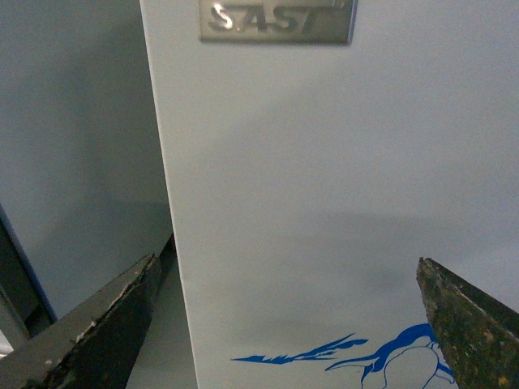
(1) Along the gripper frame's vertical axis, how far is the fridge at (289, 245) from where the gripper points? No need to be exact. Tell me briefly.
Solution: It's 2in down in the gripper's frame.
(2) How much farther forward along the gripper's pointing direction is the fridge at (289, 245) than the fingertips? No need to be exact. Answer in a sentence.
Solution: Ignoring sideways offset, the fridge at (289, 245) is ahead of the fingertips along the gripper's pointing direction by 3in.
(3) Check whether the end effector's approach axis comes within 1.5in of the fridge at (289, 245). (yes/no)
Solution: no
